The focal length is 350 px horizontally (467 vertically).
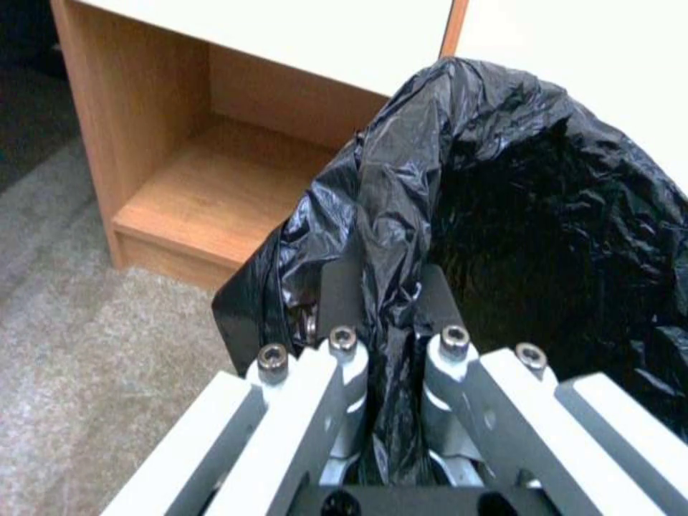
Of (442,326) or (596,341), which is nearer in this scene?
(442,326)

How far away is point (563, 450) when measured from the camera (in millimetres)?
60

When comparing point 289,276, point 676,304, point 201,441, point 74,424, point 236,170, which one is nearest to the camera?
point 201,441

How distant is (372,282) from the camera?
0.336 feet

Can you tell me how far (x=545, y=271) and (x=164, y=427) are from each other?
15.49 inches

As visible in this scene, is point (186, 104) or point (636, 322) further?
point (186, 104)

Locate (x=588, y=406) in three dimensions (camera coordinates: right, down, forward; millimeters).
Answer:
(52, 24, 74)

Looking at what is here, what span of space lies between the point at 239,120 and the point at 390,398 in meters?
0.681

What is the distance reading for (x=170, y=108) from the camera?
0.547 metres

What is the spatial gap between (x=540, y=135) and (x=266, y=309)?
136mm

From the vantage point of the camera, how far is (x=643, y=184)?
0.562 feet

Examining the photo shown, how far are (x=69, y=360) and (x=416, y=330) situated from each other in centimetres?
47.5

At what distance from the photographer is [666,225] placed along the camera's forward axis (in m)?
0.173

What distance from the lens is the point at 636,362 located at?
0.632ft

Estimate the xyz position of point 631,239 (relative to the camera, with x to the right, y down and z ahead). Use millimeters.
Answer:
(151, -7, 181)

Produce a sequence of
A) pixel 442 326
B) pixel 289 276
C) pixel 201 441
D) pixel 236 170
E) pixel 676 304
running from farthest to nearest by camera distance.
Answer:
1. pixel 236 170
2. pixel 676 304
3. pixel 289 276
4. pixel 442 326
5. pixel 201 441

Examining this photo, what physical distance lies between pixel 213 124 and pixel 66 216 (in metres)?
0.265

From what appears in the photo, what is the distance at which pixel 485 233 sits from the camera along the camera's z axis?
18.6cm

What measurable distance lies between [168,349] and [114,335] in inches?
2.78

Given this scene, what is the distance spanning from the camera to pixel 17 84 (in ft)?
2.454

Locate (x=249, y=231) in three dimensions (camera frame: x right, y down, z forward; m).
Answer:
(-0.134, -0.027, 0.507)

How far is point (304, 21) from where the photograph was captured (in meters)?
0.312
